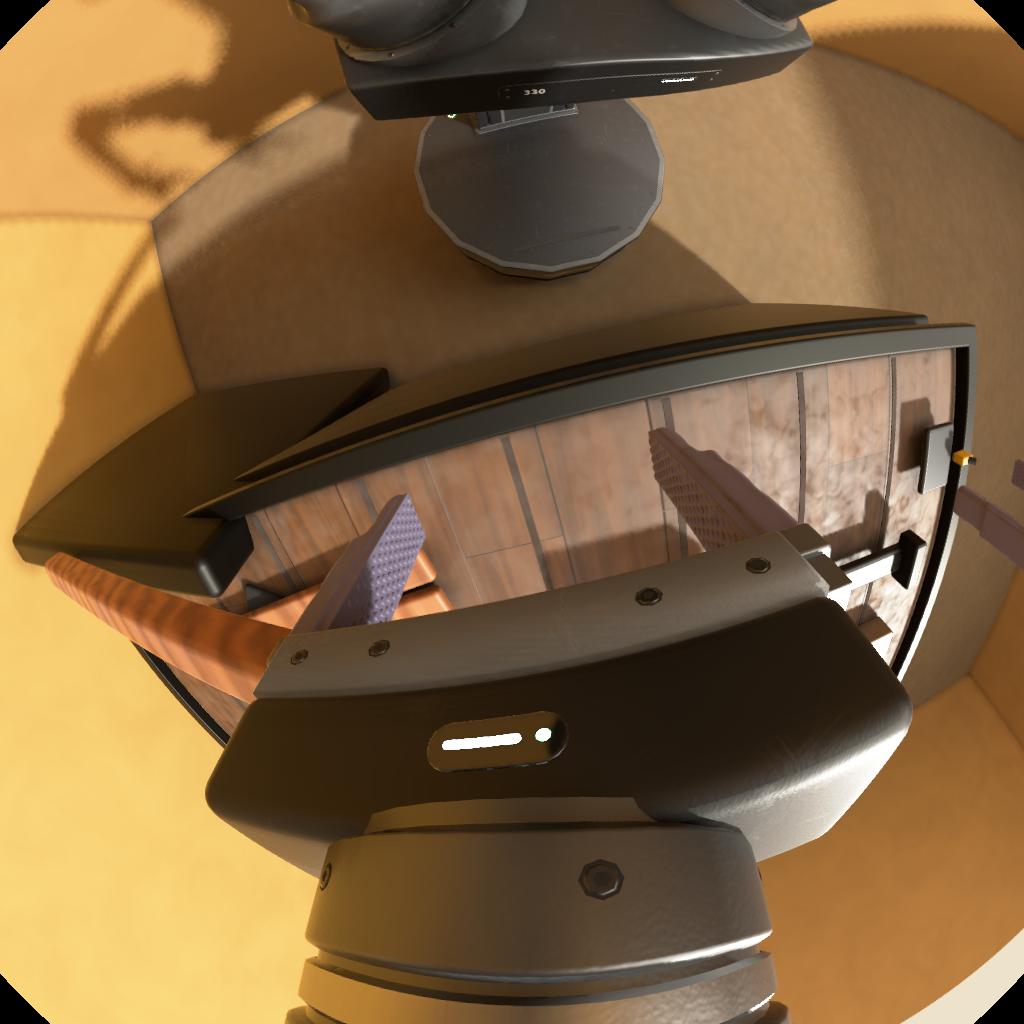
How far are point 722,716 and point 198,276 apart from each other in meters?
1.717

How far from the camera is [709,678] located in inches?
1.86

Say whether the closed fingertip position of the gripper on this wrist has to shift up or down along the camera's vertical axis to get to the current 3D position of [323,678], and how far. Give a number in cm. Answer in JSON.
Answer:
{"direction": "down", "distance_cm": 4.4}

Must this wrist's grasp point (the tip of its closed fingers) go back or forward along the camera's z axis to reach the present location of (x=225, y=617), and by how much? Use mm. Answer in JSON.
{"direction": "forward", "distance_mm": 69}

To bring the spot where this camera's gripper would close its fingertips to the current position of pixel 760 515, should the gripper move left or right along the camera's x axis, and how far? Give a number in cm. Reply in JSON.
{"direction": "right", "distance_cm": 5.4}

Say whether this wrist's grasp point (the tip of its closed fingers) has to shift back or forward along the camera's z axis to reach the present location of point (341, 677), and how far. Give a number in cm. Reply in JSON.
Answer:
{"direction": "back", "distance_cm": 11.7}

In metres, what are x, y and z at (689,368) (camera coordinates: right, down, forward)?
(0.187, -0.151, 0.393)

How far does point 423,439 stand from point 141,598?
344 mm

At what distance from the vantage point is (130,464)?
693 millimetres

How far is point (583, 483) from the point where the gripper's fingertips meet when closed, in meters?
0.310

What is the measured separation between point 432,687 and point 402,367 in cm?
124.3

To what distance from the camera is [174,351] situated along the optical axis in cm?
108.0

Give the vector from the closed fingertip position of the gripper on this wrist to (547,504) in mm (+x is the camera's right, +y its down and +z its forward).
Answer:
(34, 3, 313)

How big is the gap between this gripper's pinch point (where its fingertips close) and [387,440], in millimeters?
301

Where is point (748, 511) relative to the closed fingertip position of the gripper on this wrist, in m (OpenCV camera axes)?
(0.052, 0.012, -0.090)

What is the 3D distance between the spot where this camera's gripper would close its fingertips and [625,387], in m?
0.273

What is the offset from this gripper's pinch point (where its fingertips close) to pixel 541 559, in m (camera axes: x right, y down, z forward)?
(0.029, 0.073, 0.346)

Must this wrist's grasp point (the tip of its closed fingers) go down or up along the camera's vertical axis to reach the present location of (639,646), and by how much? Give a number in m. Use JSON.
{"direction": "down", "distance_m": 0.032}

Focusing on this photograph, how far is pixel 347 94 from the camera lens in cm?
75.3

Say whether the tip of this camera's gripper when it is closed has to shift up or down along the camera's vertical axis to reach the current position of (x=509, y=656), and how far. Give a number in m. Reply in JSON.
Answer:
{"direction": "down", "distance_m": 0.035}
